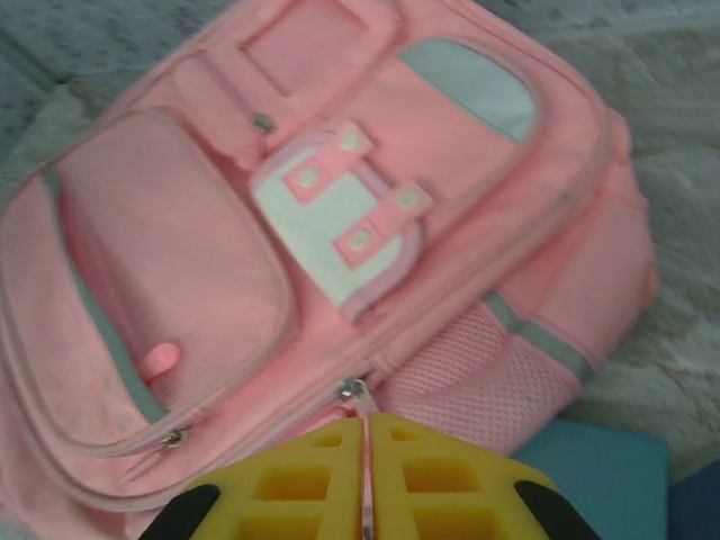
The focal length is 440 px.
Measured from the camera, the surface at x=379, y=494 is 2.4 in away.
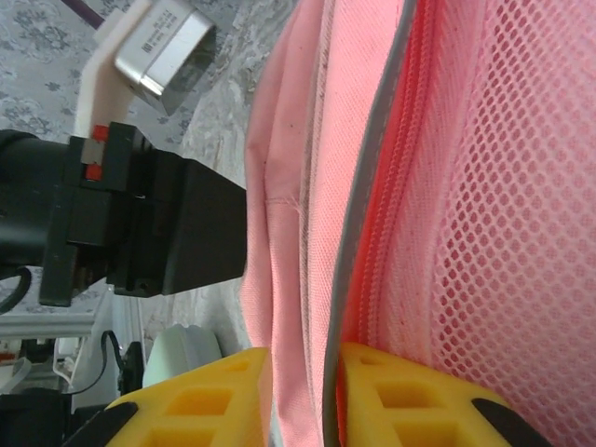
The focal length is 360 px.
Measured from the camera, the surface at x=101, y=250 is 5.6 in away.
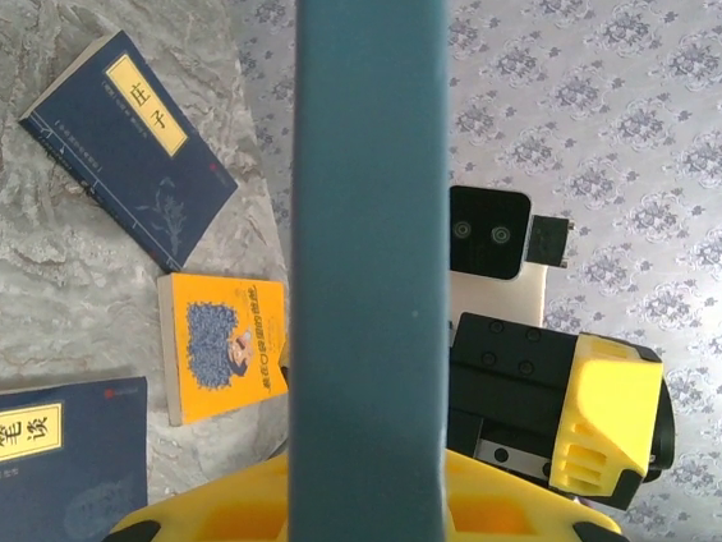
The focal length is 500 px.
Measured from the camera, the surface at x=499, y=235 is 9.1 in away.
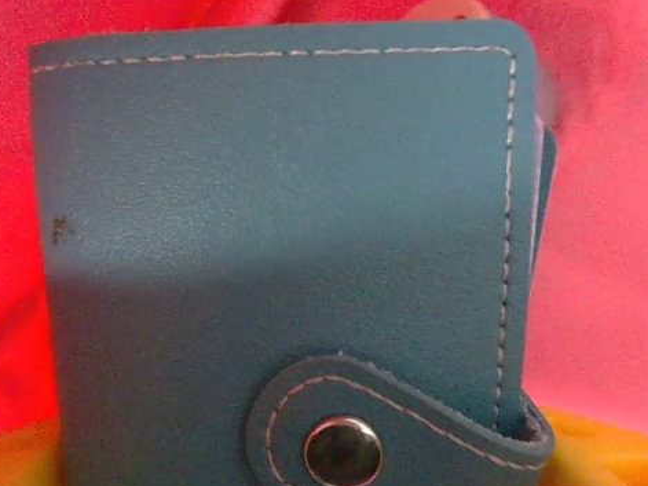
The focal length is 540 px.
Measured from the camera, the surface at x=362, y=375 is 2.6 in away.
